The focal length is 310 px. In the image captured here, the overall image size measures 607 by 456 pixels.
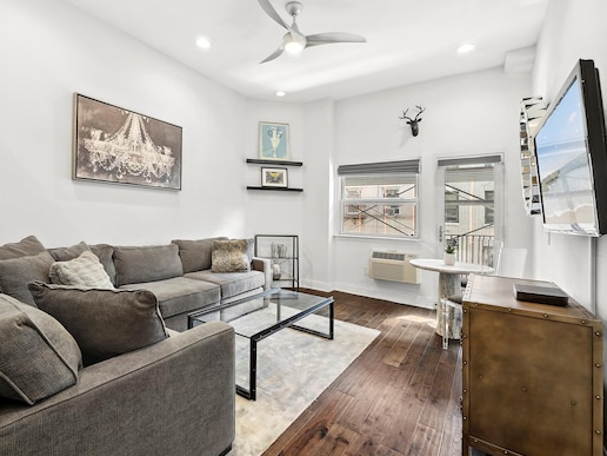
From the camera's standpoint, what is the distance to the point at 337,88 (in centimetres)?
454

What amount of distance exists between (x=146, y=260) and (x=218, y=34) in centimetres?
243

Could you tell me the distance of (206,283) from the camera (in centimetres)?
301

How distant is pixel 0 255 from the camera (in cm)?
191

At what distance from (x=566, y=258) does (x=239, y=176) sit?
3797mm

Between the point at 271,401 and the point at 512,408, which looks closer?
the point at 512,408

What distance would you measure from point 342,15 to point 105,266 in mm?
3168

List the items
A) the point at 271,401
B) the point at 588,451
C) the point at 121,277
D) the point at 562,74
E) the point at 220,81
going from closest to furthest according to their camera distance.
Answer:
1. the point at 588,451
2. the point at 271,401
3. the point at 562,74
4. the point at 121,277
5. the point at 220,81

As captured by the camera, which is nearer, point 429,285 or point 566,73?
point 566,73

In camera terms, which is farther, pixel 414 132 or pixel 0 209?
pixel 414 132

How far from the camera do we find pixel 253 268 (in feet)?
12.7

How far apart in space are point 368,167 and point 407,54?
1524 millimetres

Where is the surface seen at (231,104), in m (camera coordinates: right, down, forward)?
(-1.09, -1.83, 4.47)

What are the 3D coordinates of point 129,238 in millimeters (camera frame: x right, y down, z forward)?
(-1875, 113, 3149)

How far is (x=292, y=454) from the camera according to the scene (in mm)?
1538

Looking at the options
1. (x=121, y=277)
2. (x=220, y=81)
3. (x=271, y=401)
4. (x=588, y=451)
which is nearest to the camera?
(x=588, y=451)

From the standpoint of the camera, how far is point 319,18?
2.91 meters

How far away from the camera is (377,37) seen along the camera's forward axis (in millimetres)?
3252

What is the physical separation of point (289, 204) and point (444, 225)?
225 cm

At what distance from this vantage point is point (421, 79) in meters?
4.27

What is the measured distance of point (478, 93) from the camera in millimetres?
4018

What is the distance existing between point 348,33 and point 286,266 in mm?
3274

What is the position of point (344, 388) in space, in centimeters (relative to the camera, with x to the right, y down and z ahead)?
(27, 110, 217)
